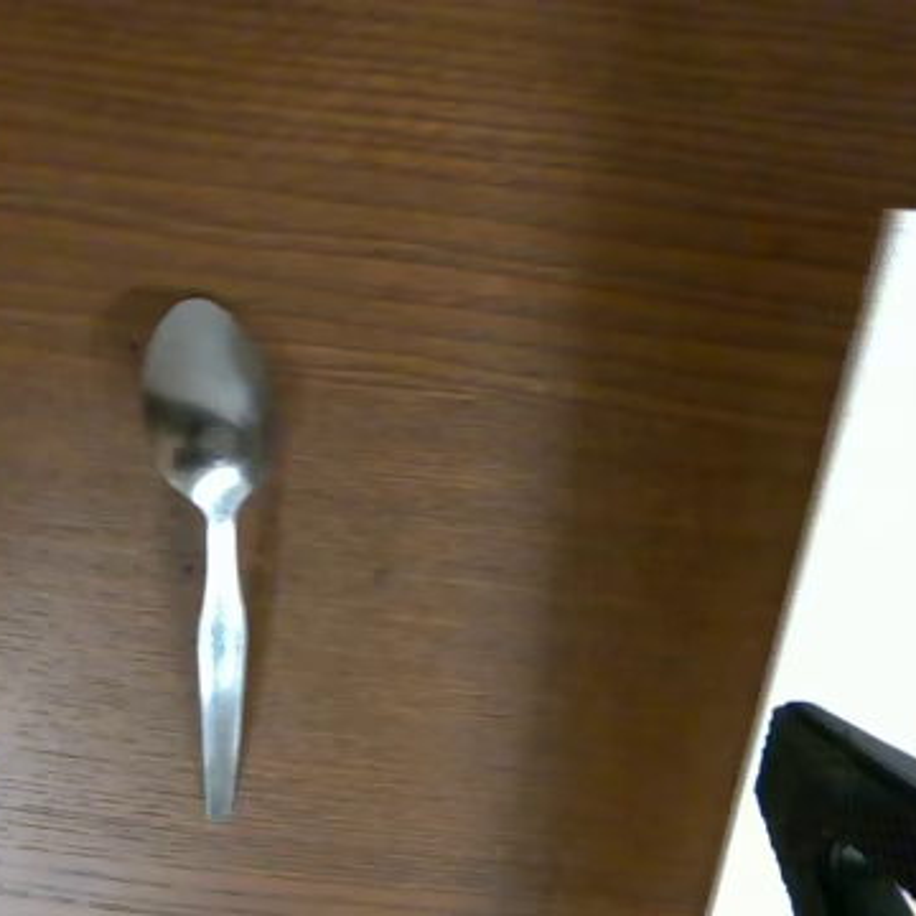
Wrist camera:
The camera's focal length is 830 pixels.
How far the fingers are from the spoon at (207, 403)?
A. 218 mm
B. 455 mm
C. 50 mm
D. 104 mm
D
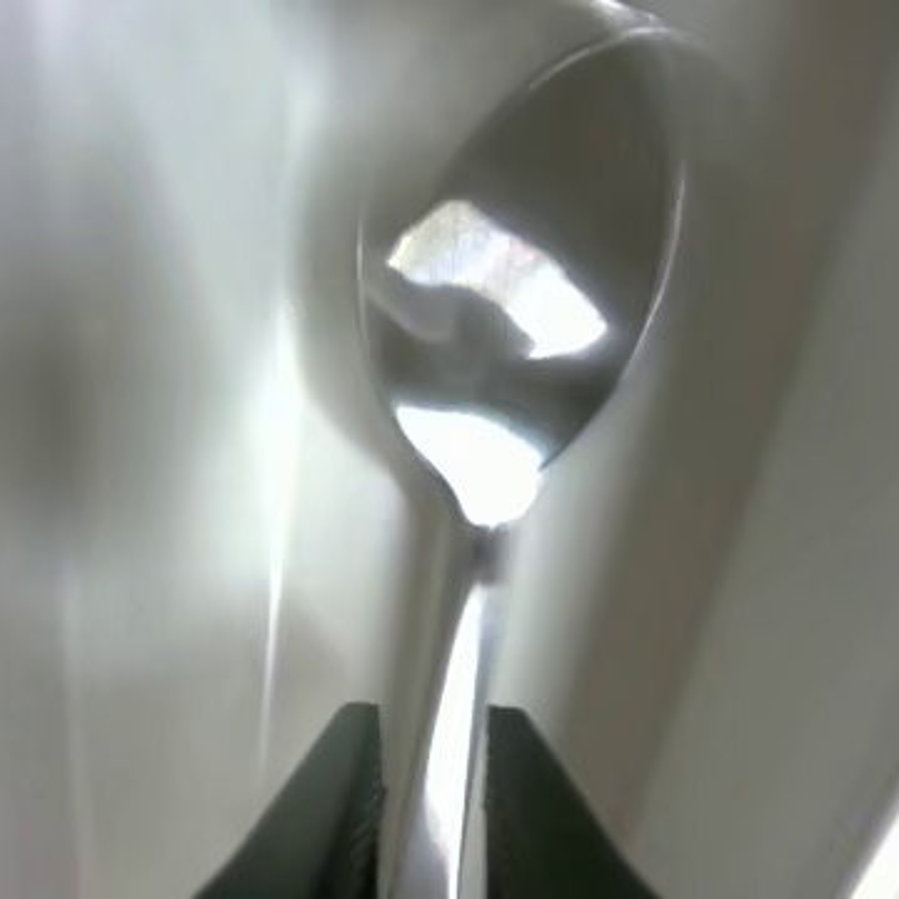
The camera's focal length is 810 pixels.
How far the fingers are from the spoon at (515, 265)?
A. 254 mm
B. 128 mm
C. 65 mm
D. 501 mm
C
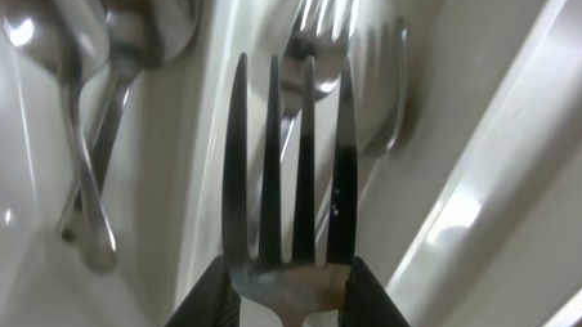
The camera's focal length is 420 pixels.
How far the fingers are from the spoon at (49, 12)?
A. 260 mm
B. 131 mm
B
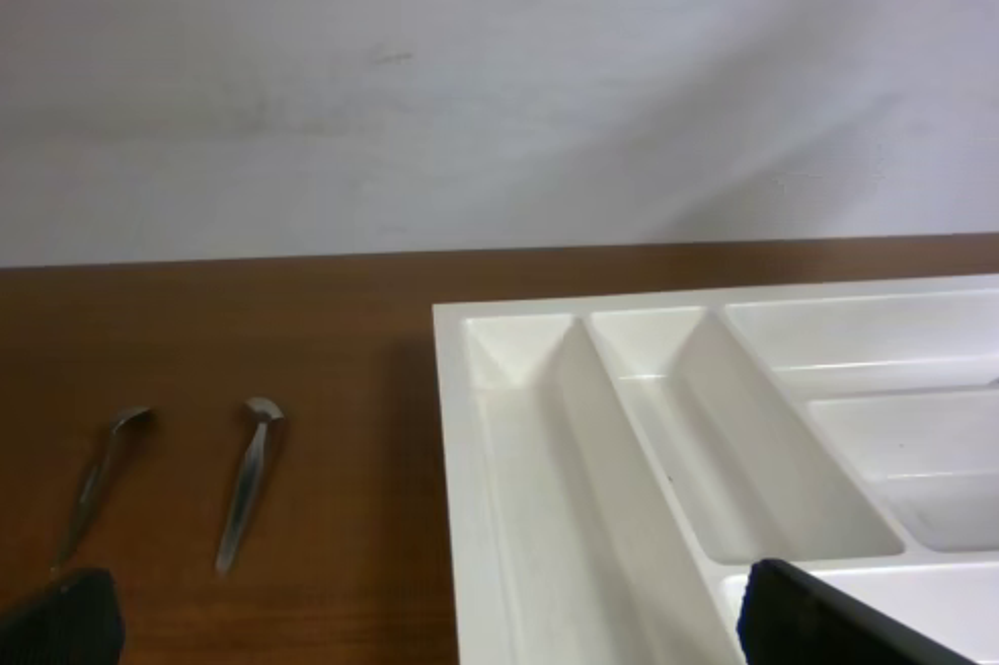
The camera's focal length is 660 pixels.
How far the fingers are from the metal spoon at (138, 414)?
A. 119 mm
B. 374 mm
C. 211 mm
B
